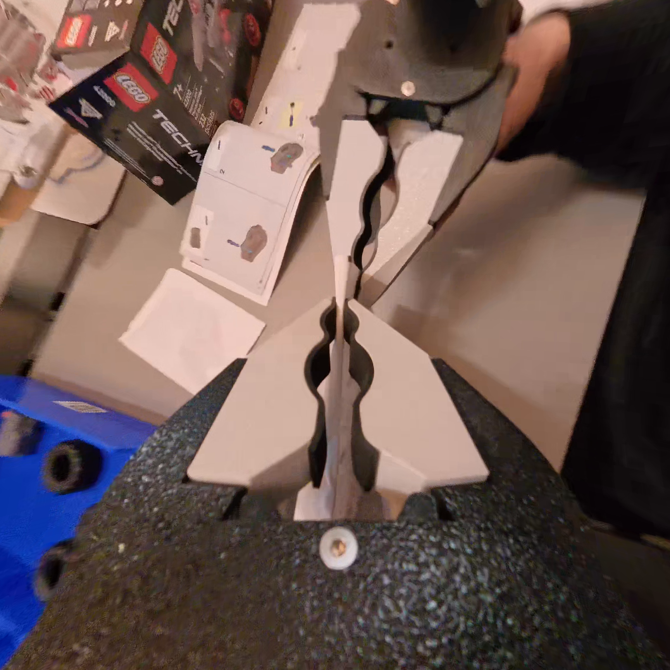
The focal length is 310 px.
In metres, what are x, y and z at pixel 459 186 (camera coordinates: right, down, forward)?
(0.059, -0.071, 0.147)

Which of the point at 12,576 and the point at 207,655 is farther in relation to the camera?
the point at 12,576

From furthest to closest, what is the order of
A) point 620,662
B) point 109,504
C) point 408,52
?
point 408,52 → point 109,504 → point 620,662

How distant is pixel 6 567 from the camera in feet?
1.132

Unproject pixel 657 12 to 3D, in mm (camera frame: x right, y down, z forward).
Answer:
(185, -185, 174)

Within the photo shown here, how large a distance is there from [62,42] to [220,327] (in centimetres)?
27.6

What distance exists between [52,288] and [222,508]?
51.7cm

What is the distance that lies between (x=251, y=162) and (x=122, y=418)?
0.305 meters

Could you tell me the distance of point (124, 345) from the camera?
1.243ft

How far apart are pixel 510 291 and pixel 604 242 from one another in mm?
86

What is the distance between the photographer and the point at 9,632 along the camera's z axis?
0.946ft

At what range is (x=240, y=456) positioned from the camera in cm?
6.9

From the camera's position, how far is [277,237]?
0.327 meters

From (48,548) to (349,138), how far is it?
46.4cm

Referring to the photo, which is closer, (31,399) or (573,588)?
(573,588)

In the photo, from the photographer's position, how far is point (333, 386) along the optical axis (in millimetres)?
140

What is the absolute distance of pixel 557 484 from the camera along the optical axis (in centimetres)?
6.2

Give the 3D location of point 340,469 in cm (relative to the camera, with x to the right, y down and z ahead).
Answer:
(0.3, 7.2, 16.7)

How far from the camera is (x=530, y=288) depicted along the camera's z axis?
10.85 inches

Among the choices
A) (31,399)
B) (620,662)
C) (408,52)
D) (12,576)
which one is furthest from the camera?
(12,576)

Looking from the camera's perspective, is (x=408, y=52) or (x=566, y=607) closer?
(x=566, y=607)

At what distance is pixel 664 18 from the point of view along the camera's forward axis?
0.573 ft

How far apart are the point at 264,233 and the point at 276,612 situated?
12.99 inches
